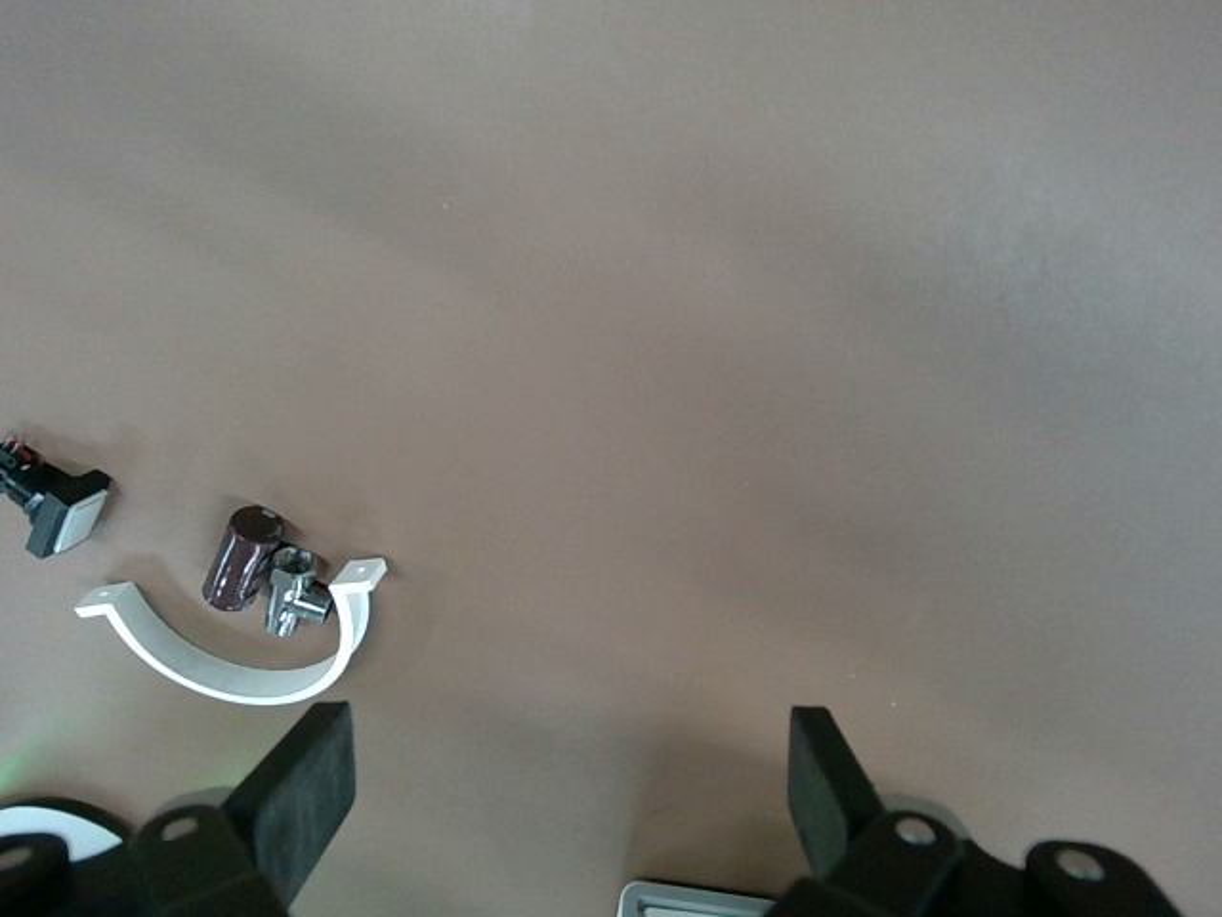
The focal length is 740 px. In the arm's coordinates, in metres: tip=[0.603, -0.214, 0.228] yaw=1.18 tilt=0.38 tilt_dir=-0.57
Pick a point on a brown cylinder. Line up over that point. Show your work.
Brown cylinder: at (241, 554)
Where the gripper would land: (627, 384)
Offset right in the picture ≈ -0.219 m
Offset up in the picture ≈ -0.097 m
Picture right, in the arm's axes = (cos(yaw), sin(yaw)) = (cos(1.18), sin(1.18)) = (0.381, 0.925)
Picture up, in the arm's axes = (-sin(yaw), cos(yaw)) = (-0.925, 0.381)
Move = offset right × picture right + offset up × picture up = -0.219 × (0.381, 0.925) + (-0.097) × (-0.925, 0.381) = (0.006, -0.240) m
Goal = tip + move = (0.603, -0.214) + (0.006, -0.240) = (0.609, -0.454) m
Length of the move = √(0.006² + (-0.240)²) = 0.240 m
Lined up already (within 0.02 m)? 0.240 ≥ 0.02, so no
